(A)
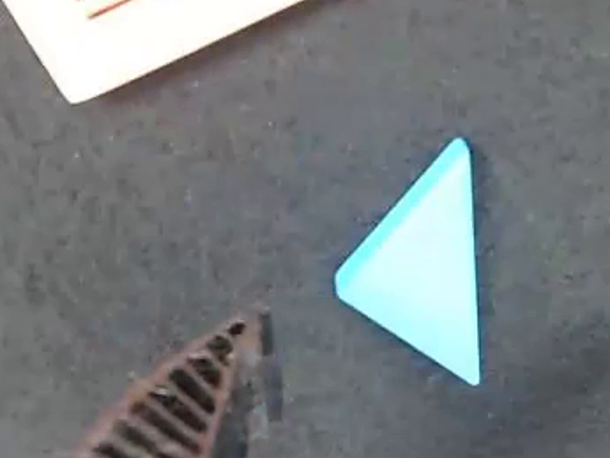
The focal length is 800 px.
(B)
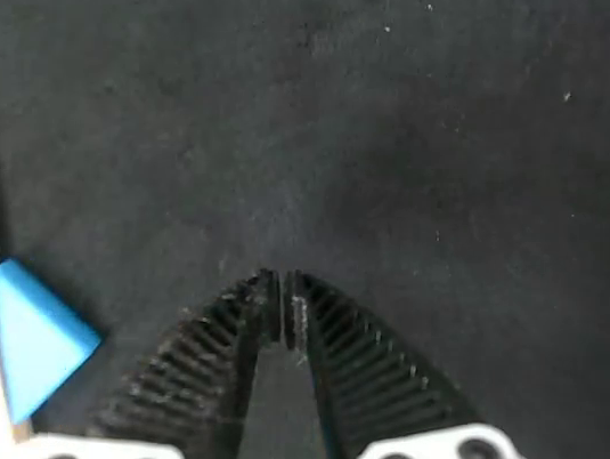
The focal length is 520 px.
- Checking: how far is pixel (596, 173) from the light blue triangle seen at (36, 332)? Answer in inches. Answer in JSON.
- {"estimate_in": 6.2}
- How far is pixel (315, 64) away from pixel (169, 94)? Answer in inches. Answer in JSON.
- {"estimate_in": 1.5}
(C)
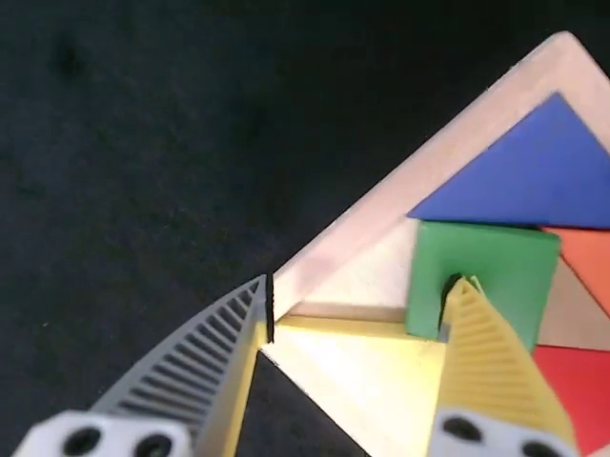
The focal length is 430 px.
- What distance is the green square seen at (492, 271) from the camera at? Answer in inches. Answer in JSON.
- {"estimate_in": 4.8}
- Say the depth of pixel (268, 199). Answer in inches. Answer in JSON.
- {"estimate_in": 5.1}
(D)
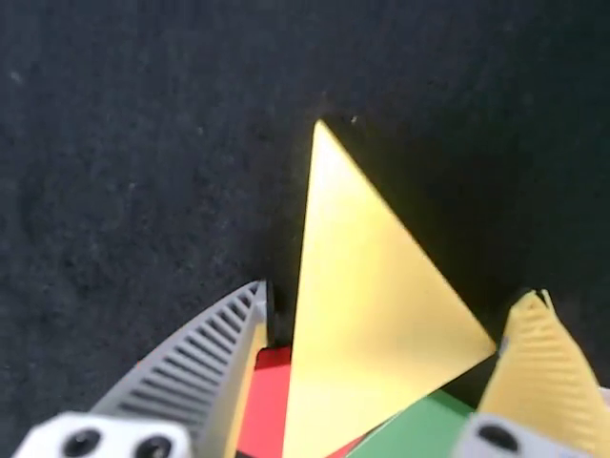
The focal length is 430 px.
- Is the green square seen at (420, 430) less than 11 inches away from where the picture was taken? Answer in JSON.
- {"estimate": true}
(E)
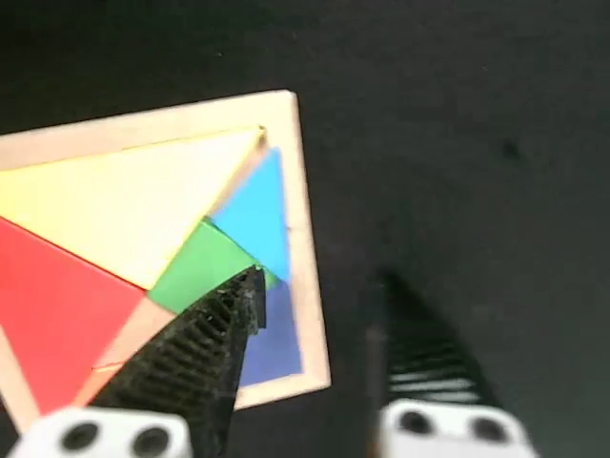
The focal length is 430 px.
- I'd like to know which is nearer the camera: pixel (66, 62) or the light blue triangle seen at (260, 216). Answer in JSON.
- {"estimate": "pixel (66, 62)"}
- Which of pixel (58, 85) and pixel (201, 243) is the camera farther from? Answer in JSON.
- {"estimate": "pixel (201, 243)"}
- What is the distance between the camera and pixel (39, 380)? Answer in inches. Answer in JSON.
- {"estimate_in": 6.4}
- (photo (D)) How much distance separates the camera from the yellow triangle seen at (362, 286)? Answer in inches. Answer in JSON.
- {"estimate_in": 3.9}
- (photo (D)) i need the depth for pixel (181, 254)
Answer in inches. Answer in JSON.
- {"estimate_in": 4.2}
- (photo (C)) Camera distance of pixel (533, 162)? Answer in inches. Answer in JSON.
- {"estimate_in": 4.5}
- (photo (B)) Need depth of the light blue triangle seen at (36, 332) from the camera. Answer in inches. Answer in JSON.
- {"estimate_in": 5.8}
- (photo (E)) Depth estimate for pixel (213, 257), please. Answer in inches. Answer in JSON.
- {"estimate_in": 6.4}
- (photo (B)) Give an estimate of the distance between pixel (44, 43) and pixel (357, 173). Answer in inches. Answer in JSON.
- {"estimate_in": 3.4}
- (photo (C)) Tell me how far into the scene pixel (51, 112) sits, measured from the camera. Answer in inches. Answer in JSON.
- {"estimate_in": 5.0}
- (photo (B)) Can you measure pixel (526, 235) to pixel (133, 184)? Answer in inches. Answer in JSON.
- {"estimate_in": 4.2}
